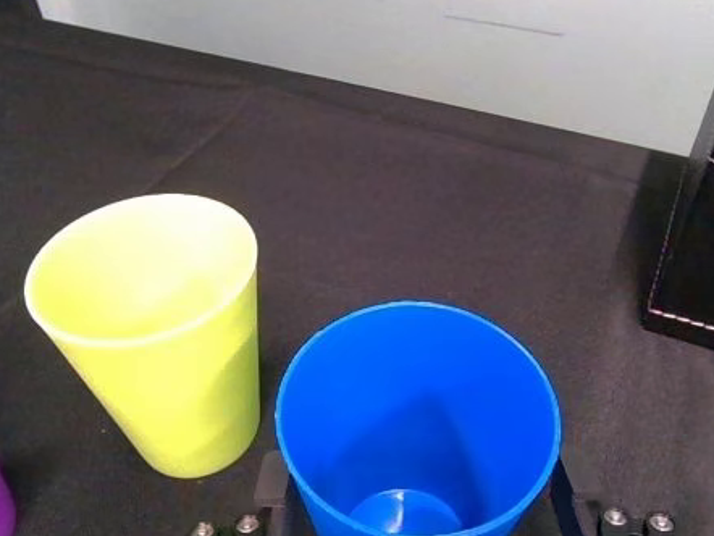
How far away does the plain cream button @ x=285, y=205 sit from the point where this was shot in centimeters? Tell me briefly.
I can't find the plain cream button in this picture.
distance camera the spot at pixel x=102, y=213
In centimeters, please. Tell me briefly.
I'd estimate 20.0 centimeters.
